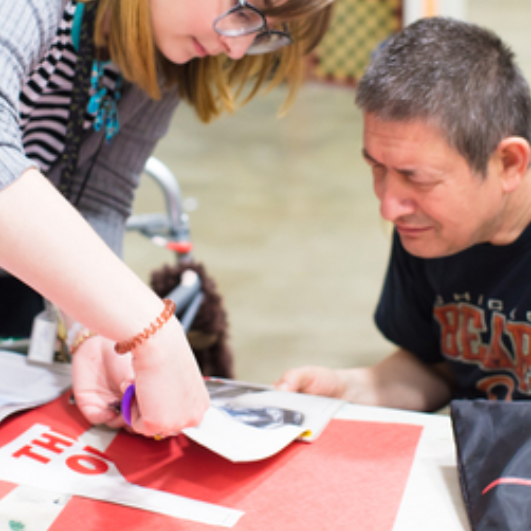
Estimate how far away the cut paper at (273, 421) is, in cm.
119.9
